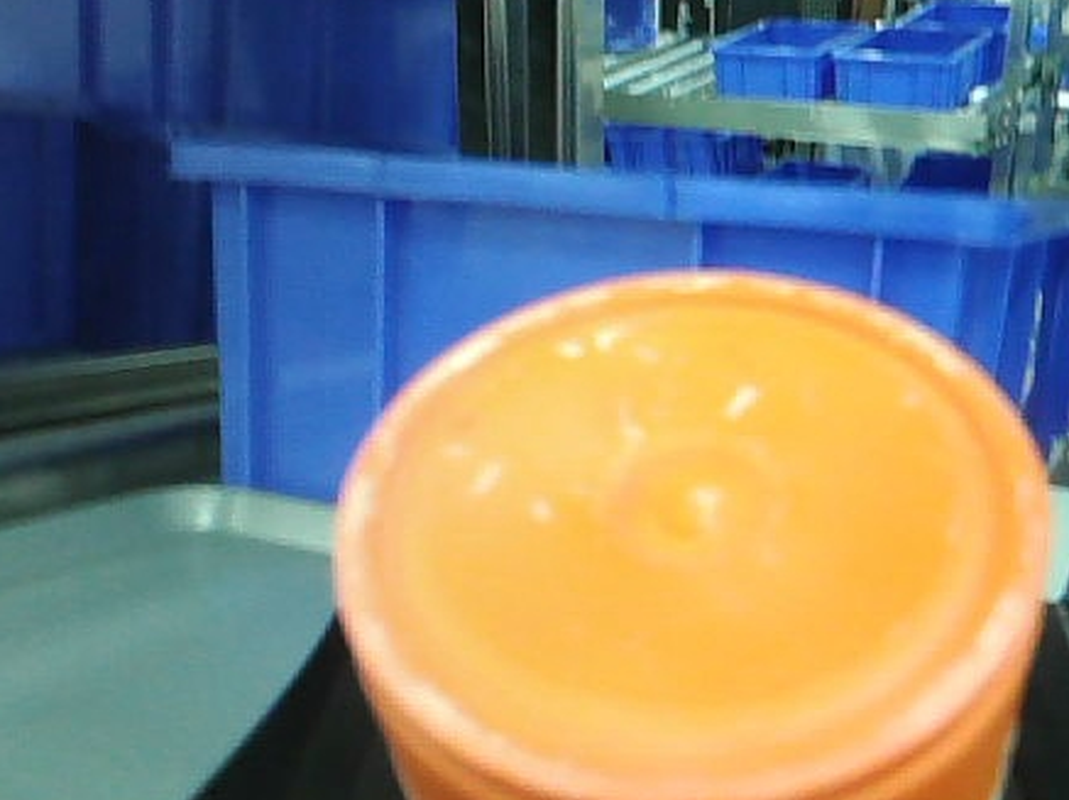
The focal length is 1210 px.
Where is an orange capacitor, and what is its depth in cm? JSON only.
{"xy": [691, 519], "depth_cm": 7.9}
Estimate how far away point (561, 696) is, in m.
0.071
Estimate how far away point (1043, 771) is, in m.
0.087
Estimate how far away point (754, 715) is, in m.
0.070
